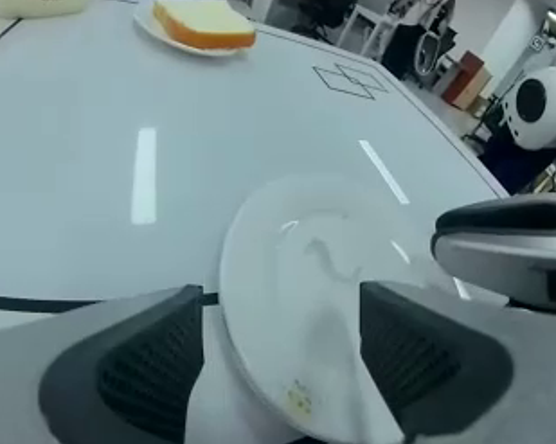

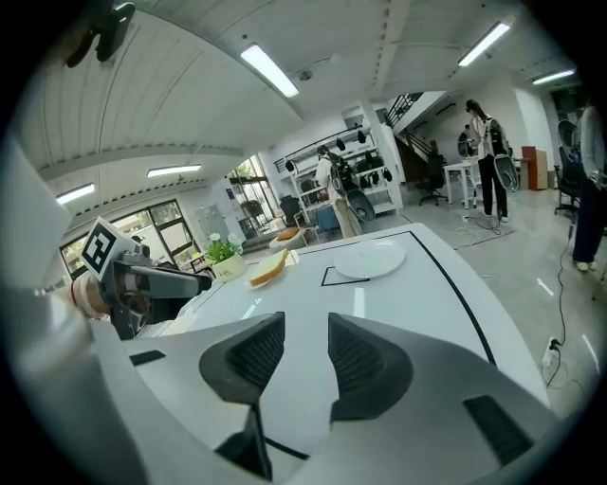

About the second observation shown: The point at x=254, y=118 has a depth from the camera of 222.7 cm.
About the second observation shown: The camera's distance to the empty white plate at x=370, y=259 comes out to 29.4 cm.
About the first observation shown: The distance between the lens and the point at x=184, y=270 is 13.8 cm.
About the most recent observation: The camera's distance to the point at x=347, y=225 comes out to 187.4 cm.
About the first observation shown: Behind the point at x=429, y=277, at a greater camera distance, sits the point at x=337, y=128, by 8.7 cm.
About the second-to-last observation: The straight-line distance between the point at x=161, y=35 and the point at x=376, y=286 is 32.2 cm.
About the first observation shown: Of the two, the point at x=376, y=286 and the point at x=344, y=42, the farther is the point at x=344, y=42.
